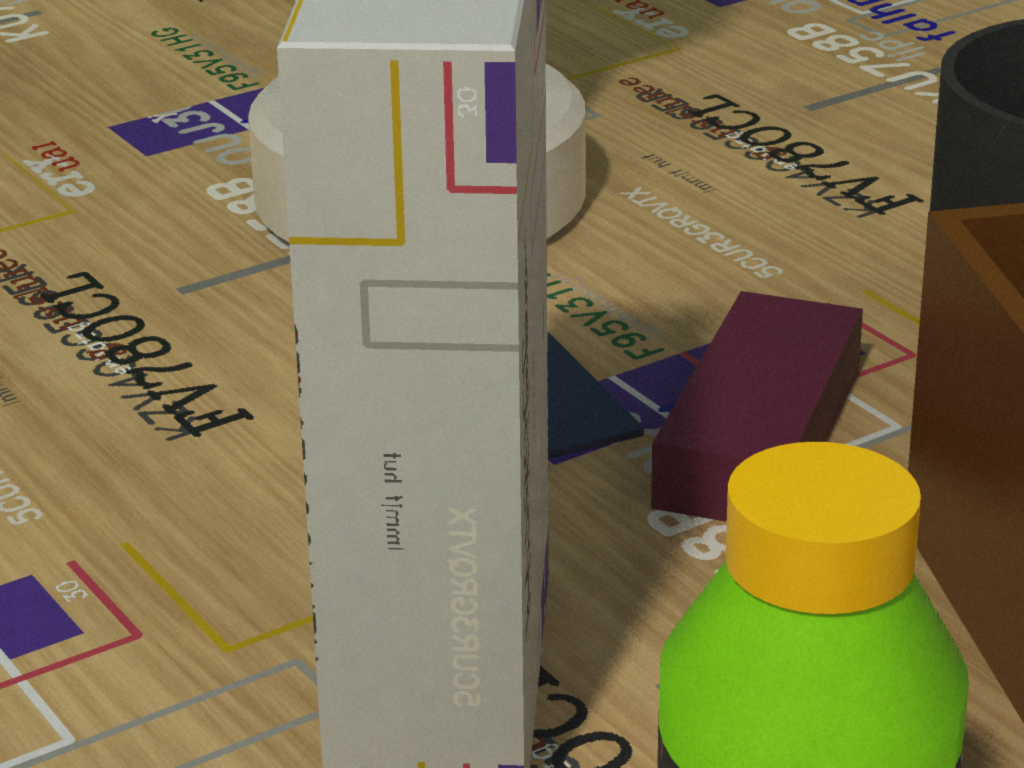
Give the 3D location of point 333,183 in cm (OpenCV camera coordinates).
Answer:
(-3.1, -3.4, 42.1)

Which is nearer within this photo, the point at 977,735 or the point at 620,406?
the point at 977,735

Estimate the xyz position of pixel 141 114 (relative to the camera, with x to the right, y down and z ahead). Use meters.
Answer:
(-0.121, -0.088, 0.803)

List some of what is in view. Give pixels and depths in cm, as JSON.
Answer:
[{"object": "bottle", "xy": [814, 627], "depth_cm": 37.9}]

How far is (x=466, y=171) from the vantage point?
1.373 ft

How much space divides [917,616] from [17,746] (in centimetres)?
21.2

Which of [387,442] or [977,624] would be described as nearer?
[387,442]

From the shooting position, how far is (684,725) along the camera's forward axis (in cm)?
39.1

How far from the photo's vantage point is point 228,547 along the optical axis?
577mm

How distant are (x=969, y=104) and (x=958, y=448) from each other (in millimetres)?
86

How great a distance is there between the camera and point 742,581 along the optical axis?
38.3cm

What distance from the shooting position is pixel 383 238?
42.6 cm

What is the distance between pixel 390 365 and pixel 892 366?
24.4 centimetres

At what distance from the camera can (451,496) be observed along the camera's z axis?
1.479 feet

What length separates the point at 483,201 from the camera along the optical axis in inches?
16.58

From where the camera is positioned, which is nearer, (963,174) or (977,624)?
(977,624)

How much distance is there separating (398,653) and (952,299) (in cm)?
15.0

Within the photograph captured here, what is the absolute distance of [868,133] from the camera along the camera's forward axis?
2.567 feet
